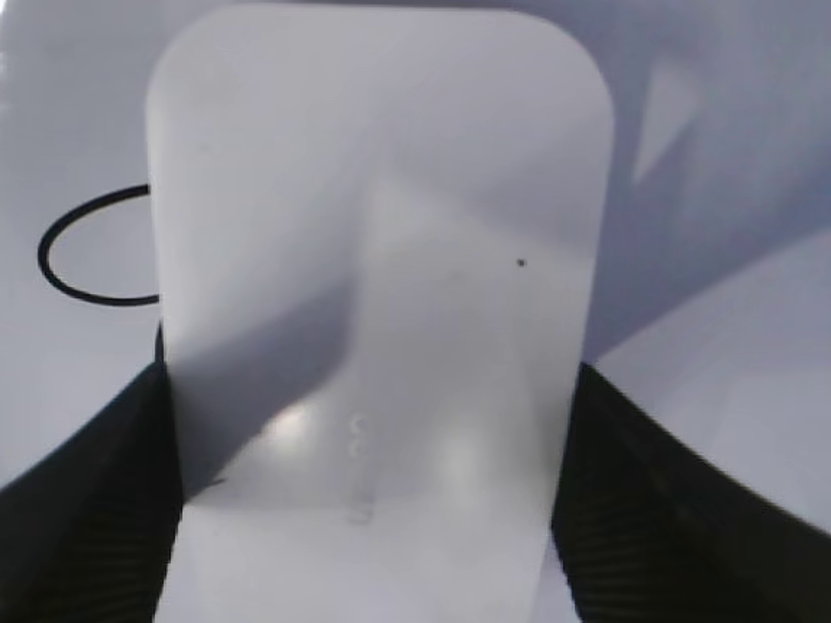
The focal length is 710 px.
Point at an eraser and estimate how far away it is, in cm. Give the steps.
Location: (375, 267)
Edge pixels: (161, 316), (585, 316)
Apparent span = 585 − 161 = 424 px
Actual span ≈ 6.3 cm
Depth = focal length × actual span ÷ apparent span = 710 × 6.3 ÷ 424 = 10.5 cm
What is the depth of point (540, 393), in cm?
10.8
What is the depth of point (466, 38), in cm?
9.5
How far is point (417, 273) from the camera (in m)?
0.103
